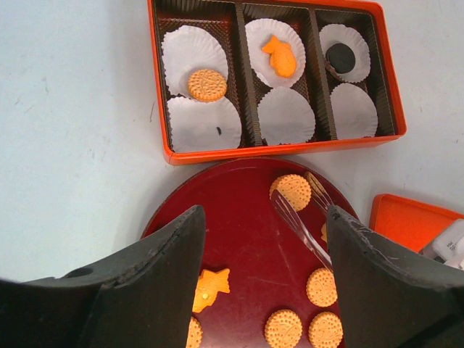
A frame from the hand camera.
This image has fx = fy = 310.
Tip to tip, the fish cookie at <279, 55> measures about 0.063 metres.
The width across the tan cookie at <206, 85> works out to 0.049 metres.
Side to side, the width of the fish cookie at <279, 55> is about 0.036 metres.
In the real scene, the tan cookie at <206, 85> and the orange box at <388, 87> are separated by 0.255 metres, point to point.
